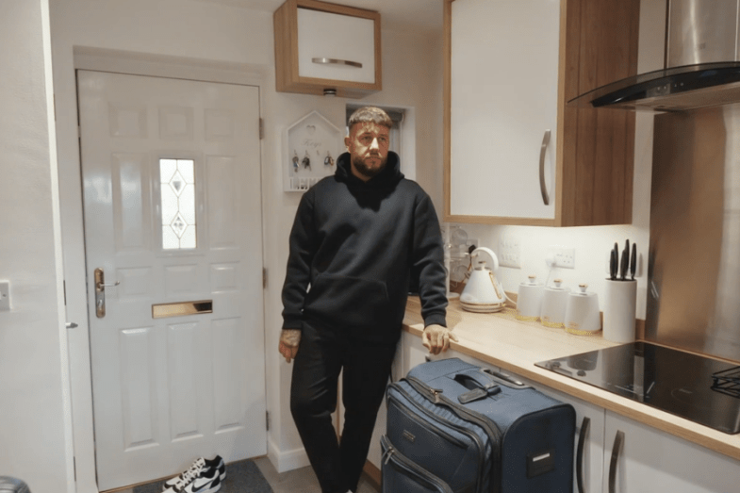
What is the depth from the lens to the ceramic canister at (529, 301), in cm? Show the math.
Opposite edges: (532, 275), (526, 321)
Physical size across the view ≈ 19.0 cm
Size in pixels = √((532 - 526)² + (321 - 275)²) = 46 px
Focal length ≈ 550 px
Distance = focal length × physical size / size in pixels = 550 × 19.0 / 46 = 227.2 cm
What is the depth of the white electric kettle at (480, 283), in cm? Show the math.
Opposite edges: (483, 246), (483, 312)
Physical size across the view ≈ 29.1 cm
Size in pixels = 312 - 246 = 66 px
Distance = focal length × physical size / size in pixels = 550 × 29.1 / 66 = 242.5 cm
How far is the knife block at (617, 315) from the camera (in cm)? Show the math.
Opposite edges: (620, 279), (618, 343)
Physical size across the view ≈ 22.0 cm
Size in pixels = √((620 - 618)² + (343 - 279)²) = 64 px
Distance = focal length × physical size / size in pixels = 550 × 22.0 / 64 = 189.1 cm
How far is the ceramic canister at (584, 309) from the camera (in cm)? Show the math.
Opposite edges: (582, 284), (582, 335)
Physical size across the view ≈ 18.6 cm
Size in pixels = 335 - 284 = 51 px
Distance = focal length × physical size / size in pixels = 550 × 18.6 / 51 = 200.6 cm
